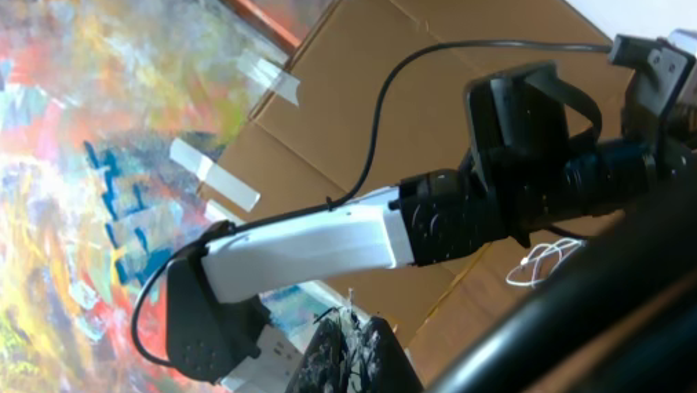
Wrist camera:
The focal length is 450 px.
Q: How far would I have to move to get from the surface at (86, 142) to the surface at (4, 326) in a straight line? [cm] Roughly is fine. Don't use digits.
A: fifty centimetres
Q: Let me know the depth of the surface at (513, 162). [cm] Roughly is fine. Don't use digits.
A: thirty-four centimetres
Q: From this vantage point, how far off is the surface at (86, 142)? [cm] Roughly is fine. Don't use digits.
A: one hundred centimetres
